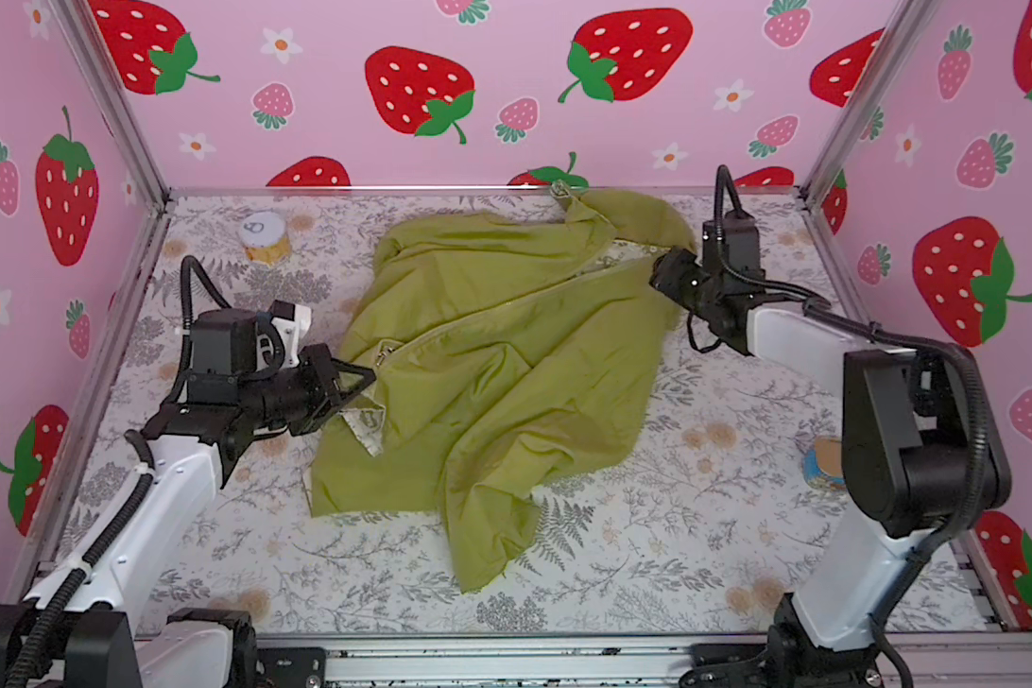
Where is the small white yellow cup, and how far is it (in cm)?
(264, 238), 110.8 cm
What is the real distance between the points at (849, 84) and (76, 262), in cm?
123.0
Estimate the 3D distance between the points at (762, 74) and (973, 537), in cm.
71.2
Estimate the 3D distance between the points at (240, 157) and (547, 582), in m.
0.846
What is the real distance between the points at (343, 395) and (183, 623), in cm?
26.2
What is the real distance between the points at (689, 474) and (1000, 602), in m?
0.400
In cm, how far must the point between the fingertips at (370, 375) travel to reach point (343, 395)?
6.5
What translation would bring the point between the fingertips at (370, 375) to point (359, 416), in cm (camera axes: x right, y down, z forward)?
-2.5, 6.9, 8.9
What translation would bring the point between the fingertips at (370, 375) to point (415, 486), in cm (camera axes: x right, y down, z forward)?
5.1, 15.0, 5.2
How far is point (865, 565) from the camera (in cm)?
56.6
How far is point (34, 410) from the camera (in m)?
0.926
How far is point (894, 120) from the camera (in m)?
1.068
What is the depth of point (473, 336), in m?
0.989
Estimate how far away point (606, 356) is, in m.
0.987
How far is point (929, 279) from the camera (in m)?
0.981
